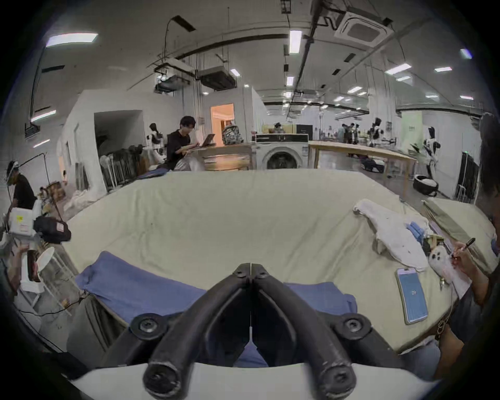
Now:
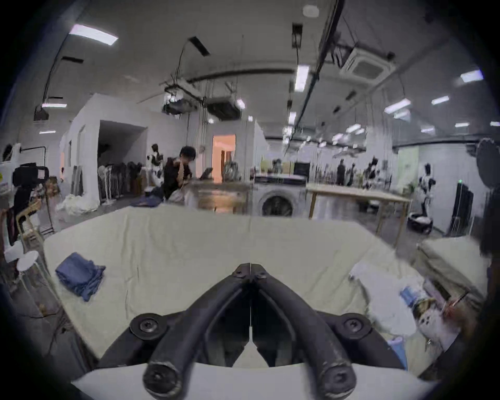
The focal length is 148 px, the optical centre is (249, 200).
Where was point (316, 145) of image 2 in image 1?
[318, 107]
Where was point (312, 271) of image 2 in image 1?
[318, 207]
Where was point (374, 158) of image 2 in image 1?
[377, 119]
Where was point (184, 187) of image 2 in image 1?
[188, 156]
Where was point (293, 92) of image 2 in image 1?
[288, 56]
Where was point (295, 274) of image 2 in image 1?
[301, 209]
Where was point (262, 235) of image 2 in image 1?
[268, 183]
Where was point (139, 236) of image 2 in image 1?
[150, 199]
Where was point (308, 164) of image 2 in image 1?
[310, 126]
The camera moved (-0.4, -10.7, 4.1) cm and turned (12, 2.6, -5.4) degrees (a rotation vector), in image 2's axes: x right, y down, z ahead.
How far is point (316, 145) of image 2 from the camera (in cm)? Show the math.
In image 1: (318, 107)
Lens distortion: too large to triangulate
Depth ≈ 754.8 cm
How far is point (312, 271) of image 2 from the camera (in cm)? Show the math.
In image 1: (318, 207)
Lens distortion: too large to triangulate
Depth ≈ 49.8 cm
